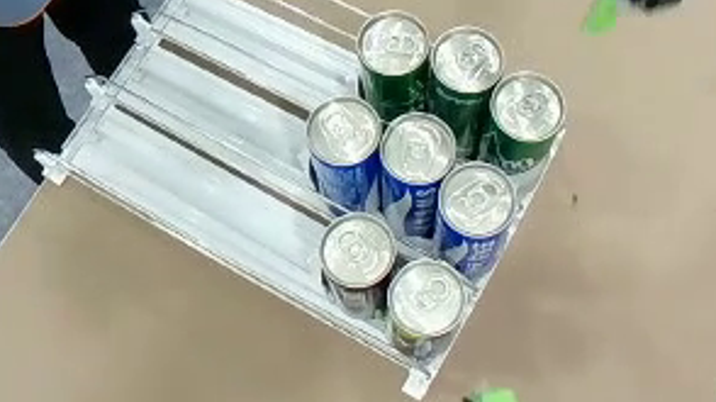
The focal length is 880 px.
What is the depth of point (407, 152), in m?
0.57
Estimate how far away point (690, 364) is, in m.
0.61
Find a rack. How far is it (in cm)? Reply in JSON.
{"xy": [191, 140], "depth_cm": 75.5}
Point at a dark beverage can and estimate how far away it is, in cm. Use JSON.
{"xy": [359, 249], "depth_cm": 57.5}
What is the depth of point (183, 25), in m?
0.80
